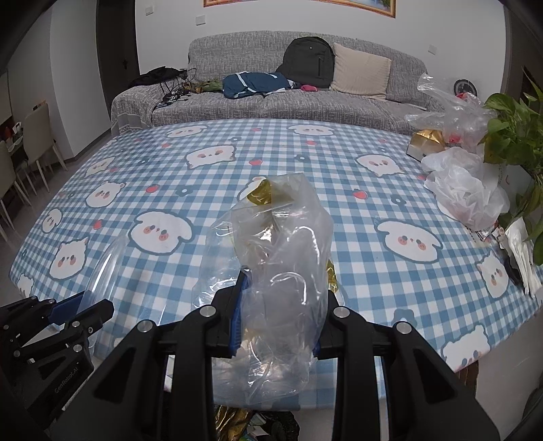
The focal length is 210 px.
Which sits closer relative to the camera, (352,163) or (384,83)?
(352,163)

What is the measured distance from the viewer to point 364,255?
0.23 metres

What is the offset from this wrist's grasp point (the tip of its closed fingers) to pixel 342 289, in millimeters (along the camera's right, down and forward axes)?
(67, 34, 70)

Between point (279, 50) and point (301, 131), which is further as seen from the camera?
point (279, 50)

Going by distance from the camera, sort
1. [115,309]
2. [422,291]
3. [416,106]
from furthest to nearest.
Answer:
[416,106] > [422,291] > [115,309]

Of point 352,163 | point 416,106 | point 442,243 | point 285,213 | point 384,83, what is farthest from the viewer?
point 416,106

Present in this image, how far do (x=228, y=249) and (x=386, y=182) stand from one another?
29.3 cm

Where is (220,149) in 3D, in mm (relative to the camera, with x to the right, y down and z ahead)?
(-118, -150, 408)

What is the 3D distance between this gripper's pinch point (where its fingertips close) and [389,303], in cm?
13.9

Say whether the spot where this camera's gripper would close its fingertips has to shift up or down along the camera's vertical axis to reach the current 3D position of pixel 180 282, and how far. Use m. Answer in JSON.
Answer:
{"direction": "down", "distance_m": 0.029}

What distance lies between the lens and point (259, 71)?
119.6 centimetres

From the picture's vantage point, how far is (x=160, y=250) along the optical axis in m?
0.23

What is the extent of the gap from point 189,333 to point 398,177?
1.355ft

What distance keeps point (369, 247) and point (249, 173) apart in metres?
0.22

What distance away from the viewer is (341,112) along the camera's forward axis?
867mm

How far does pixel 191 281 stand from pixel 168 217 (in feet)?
0.37

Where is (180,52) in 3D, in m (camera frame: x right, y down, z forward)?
(-0.806, -1.413, 1.190)

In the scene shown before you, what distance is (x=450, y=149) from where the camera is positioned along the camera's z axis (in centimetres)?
33.2

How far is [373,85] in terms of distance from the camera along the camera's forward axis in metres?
1.11

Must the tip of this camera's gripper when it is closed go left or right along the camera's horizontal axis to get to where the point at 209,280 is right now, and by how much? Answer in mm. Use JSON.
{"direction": "left", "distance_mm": 71}

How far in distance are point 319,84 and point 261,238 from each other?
139.6 centimetres

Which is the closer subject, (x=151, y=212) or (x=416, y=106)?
(x=151, y=212)

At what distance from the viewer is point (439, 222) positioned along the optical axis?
27.0 centimetres

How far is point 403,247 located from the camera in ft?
0.78

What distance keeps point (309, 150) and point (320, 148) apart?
2.8 cm

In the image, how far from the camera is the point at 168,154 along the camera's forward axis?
0.40 metres

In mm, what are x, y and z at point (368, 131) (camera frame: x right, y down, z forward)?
(259, -253, 515)
